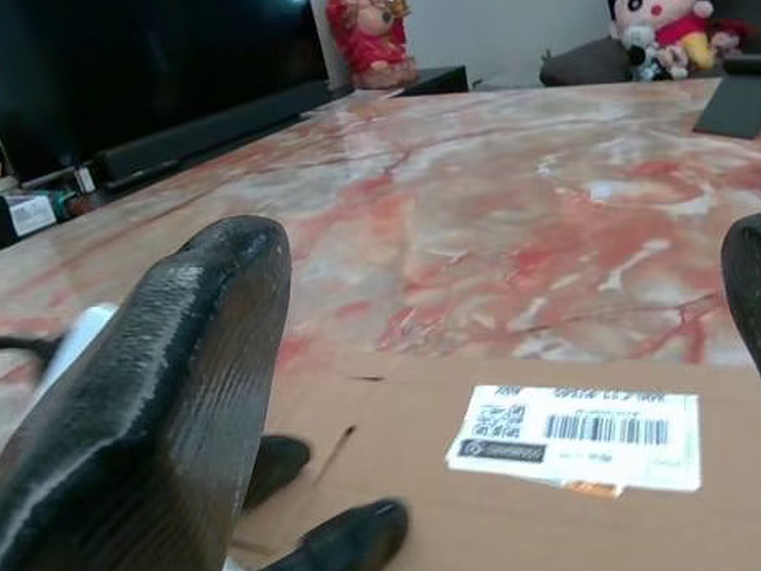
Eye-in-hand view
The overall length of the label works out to 4.0 in.
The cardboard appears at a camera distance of 8.7 in.
